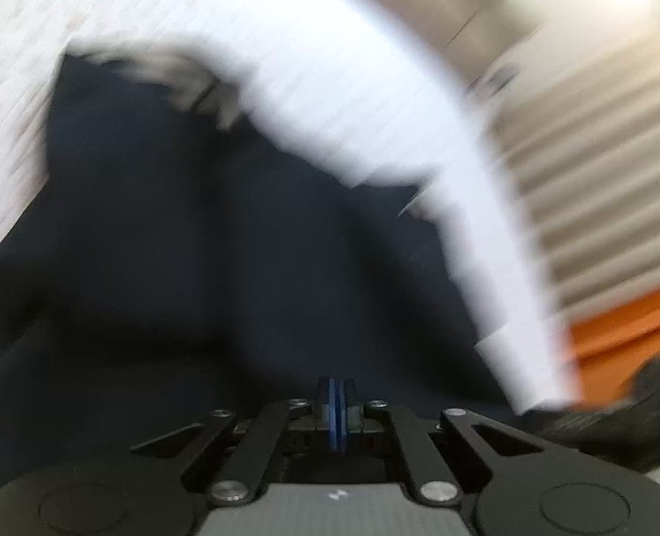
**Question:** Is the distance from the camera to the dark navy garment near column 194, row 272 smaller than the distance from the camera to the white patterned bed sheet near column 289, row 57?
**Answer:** yes

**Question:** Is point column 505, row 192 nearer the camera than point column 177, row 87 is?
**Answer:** no

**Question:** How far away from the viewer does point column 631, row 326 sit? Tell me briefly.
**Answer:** Around 104.6 centimetres.

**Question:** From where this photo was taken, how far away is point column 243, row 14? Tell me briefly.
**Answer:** About 38.5 centimetres.

